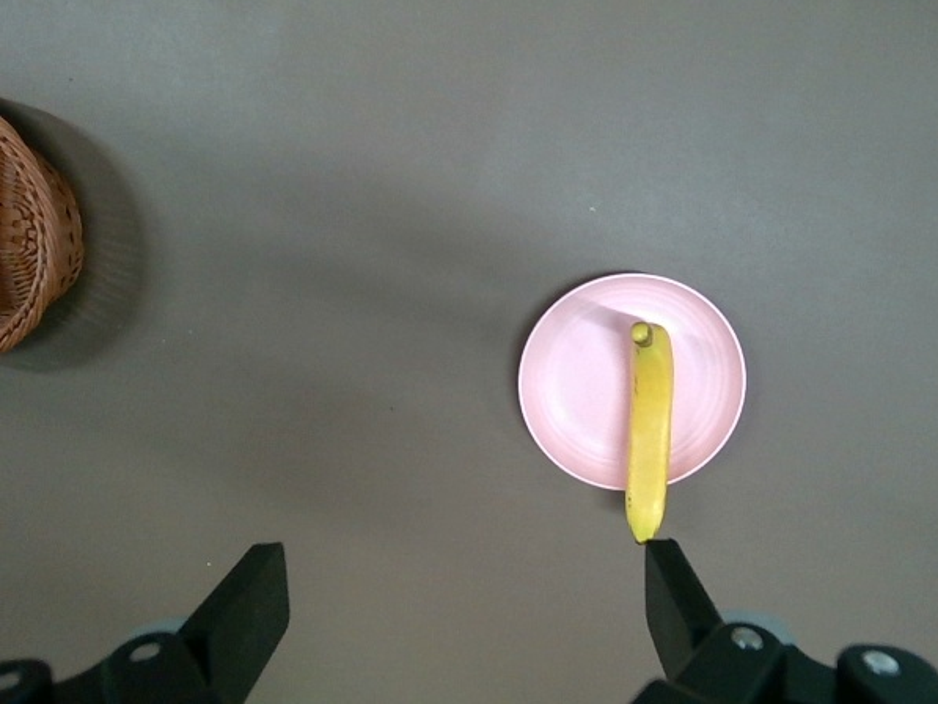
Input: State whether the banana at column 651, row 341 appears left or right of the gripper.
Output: right
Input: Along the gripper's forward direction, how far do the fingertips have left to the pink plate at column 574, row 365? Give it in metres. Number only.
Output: 0.380
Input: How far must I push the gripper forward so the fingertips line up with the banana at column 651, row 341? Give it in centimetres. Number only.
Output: 31.1
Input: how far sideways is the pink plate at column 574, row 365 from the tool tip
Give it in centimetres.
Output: right: 7.5
